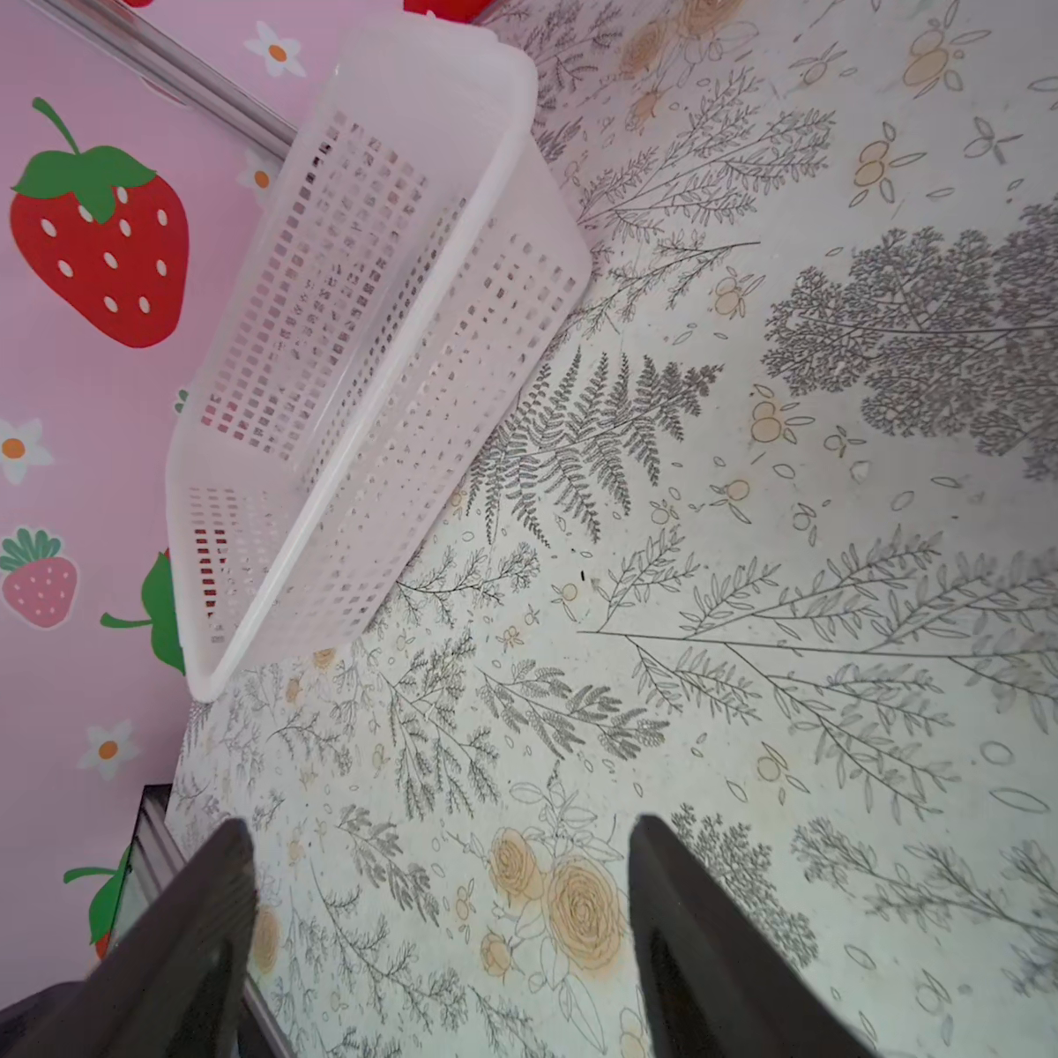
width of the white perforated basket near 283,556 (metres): 0.327
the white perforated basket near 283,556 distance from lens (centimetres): 29.9
